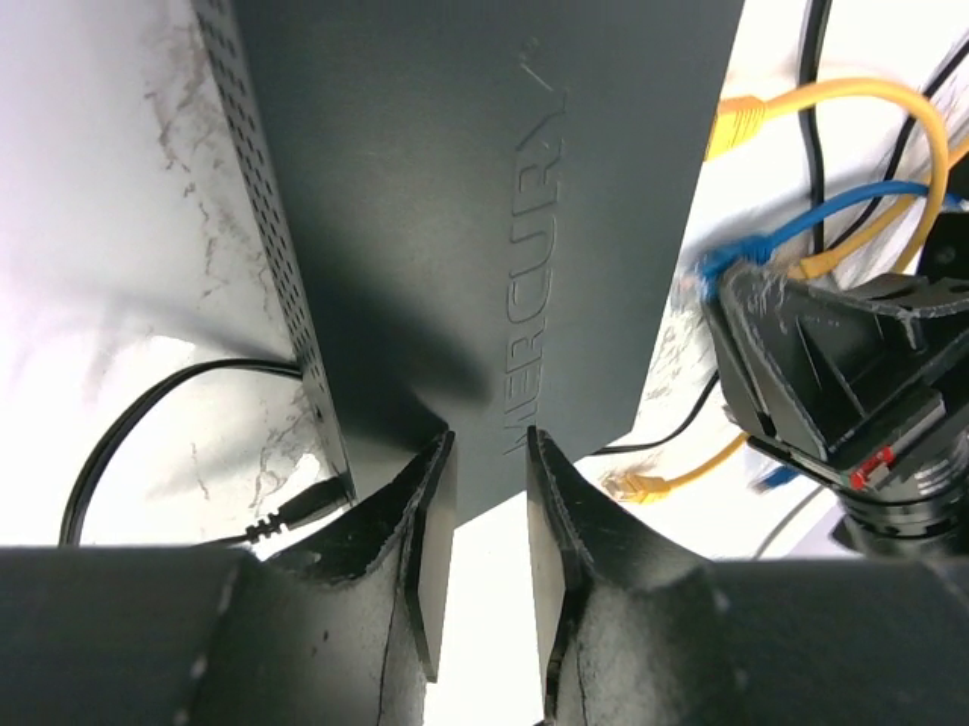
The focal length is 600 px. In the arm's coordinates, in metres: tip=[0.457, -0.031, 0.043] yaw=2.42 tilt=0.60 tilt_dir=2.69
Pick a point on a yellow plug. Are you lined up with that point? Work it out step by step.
Yellow plug: pixel (738, 121)
Spot straight below the gripper: (472, 423)
Error right in the image ~ 0.088 m
Error up in the image ~ 0.057 m
Image right, in the arm's axes = (cos(yaw), sin(yaw)) = (cos(2.42), sin(2.42)) = (-0.751, 0.661)
Image up, in the arm's axes = (-sin(yaw), cos(yaw)) = (-0.661, -0.751)
Move = error right * image right + error up * image up = 0.088 * (-0.751, 0.661) + 0.057 * (-0.661, -0.751) = (-0.104, 0.015) m
Target = tip + move = (0.457, -0.031) + (-0.104, 0.015) = (0.353, -0.016) m
Distance to move = sqrt((-0.104)**2 + 0.015**2) = 0.105 m
Lined up (within 0.02 m)? 0.105 >= 0.02, so no
